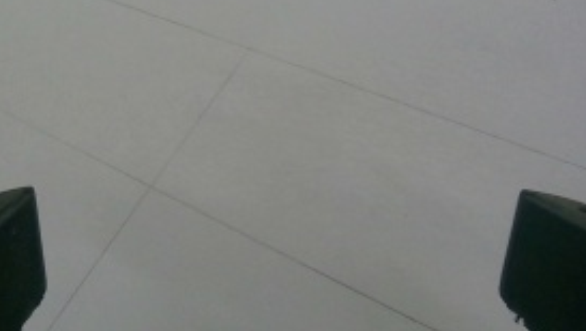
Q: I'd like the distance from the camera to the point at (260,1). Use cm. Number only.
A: 26.7
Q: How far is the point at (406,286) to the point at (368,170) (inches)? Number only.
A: 2.1
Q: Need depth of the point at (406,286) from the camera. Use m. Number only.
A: 0.189
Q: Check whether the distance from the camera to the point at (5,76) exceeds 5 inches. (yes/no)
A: yes
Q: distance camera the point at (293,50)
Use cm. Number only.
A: 24.9
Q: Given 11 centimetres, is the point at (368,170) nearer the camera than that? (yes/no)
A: no
